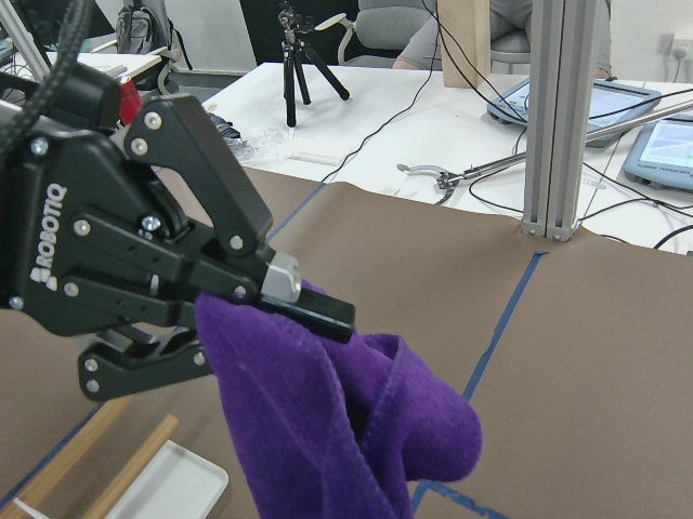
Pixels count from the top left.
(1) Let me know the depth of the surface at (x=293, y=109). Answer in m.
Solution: 1.32 m
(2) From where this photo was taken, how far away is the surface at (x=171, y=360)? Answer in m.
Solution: 0.19 m
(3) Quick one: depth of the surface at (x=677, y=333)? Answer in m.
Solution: 0.54 m
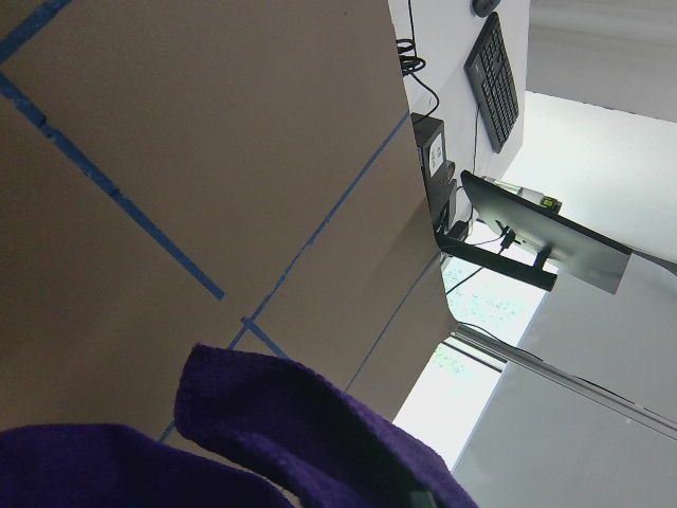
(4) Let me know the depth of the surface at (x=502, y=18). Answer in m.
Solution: 1.15 m
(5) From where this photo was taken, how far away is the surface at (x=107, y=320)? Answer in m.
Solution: 0.45 m
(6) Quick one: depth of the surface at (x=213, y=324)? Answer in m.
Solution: 0.57 m
